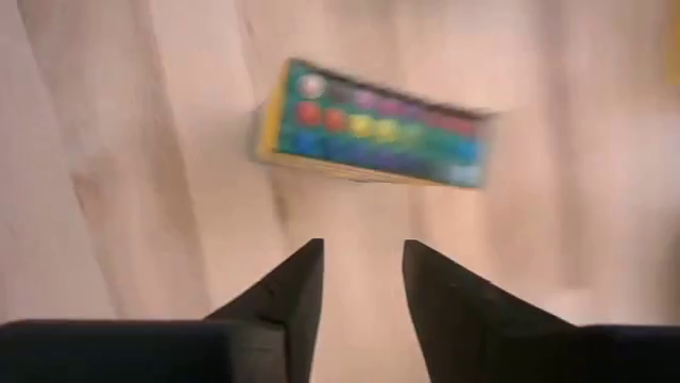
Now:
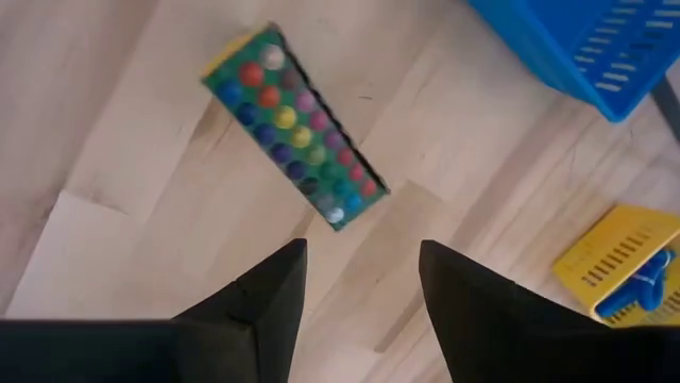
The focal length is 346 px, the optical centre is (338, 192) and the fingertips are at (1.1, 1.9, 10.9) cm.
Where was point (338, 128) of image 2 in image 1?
[404, 100]
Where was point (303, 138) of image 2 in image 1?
[388, 131]
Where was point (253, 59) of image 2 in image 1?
[299, 99]
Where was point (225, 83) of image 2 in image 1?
[295, 136]
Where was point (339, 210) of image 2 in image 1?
[470, 167]
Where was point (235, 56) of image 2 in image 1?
[285, 110]
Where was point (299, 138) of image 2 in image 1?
[385, 134]
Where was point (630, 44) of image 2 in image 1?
out of view
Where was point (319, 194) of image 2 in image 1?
[440, 169]
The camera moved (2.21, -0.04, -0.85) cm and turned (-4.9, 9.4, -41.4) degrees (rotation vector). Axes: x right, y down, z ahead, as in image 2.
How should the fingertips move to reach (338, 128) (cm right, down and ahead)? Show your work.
Match in image 1: (404, 100)
Lens distortion: small
Without the rotation = (404, 100) rotated by (4.9, -9.4, 41.4) degrees = (406, 121)
Parallax in x = 406 − 338 = 68 px
Pixels from centre = 406 − 338 = 68 px
Depth = (focal length × move right − pixels from centre × move ahead) / parallax = (346 × 2.21 − 68 × (-0.85)) / 68 = (764.66 − (-57.8)) / 68 = 822.46 / 68 = 12.1 cm
Right of the camera = (x − centre x) × depth / focal length = (338 − 338) × 12.1 / 346 = 0.0 cm
Down from the camera = (y − centre y) × depth / focal length = (128 − 192) × 12.1 / 346 = -2.2 cm
From the fingertips = (right, down, depth) − fingertips = (0.0, -2.2, 12.1) − (1.1, 1.9, 10.9) = (-1.1, -4.1, 1.2) cm
Would the fingertips close on that exact spot? no
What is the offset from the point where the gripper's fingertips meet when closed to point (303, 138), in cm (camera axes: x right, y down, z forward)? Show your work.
Match in image 1: (388, 131)
Lens distortion: small
Without the rotation = (388, 131) rotated by (4.9, -9.4, 41.4) degrees = (374, 133)
Parallax in x = 374 − 303 = 71 px
Pixels from centre = 374 − 338 = 36 px
Depth = (focal length × move right − pixels from centre × move ahead) / parallax = (346 × 2.21 − 36 × (-0.85)) / 71 = (764.66 − (-30.6)) / 71 = 795.26 / 71 = 11.2 cm
Right of the camera = (x − centre x) × depth / focal length = (303 − 338) × 11.2 / 346 = -1.1 cm
Down from the camera = (y − centre y) × depth / focal length = (138 − 192) × 11.2 / 346 = -1.7 cm
From the fingertips = (right, down, depth) − fingertips = (-1.1, -1.7, 11.2) − (1.1, 1.9, 10.9) = (-2.2, -3.6, 0.3) cm
Would the fingertips close on that exact spot? no
